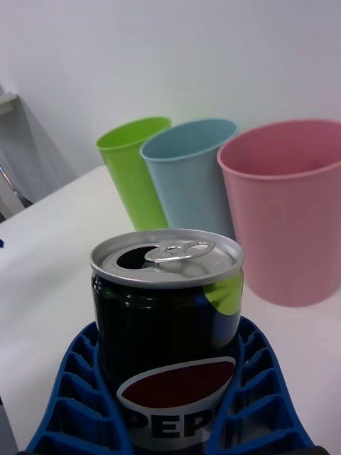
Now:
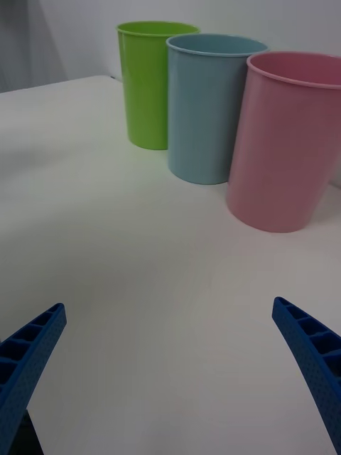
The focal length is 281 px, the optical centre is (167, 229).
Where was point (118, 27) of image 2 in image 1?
[98, 144]
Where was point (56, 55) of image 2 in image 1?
[61, 159]
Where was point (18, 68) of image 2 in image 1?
[34, 175]
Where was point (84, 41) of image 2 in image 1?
[80, 143]
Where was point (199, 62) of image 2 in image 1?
[175, 167]
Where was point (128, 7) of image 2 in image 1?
[108, 109]
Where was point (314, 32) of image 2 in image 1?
[279, 92]
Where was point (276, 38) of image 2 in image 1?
[245, 104]
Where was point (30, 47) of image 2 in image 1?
[40, 157]
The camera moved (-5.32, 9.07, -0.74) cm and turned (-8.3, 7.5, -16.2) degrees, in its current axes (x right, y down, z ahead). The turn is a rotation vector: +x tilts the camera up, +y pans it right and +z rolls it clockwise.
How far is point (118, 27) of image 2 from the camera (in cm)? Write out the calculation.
In image 1: (98, 144)
Lens distortion: too large to triangulate
Estimated depth ≈ 53.8 cm
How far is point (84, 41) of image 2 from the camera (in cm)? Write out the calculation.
In image 1: (80, 143)
Lens distortion: too large to triangulate
Estimated depth ≈ 107.2 cm
